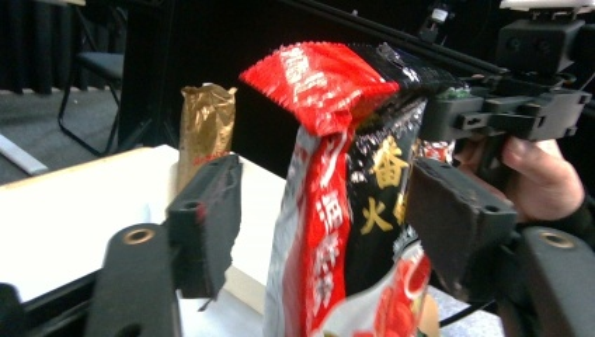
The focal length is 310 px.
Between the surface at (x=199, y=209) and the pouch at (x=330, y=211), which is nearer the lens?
surface at (x=199, y=209)
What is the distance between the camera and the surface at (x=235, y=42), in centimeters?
113.3
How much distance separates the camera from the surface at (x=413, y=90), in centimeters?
16.0
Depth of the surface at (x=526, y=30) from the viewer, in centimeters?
21.6
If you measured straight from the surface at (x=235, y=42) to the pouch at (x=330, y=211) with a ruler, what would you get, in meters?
1.130
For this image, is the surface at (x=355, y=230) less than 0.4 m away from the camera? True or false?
True
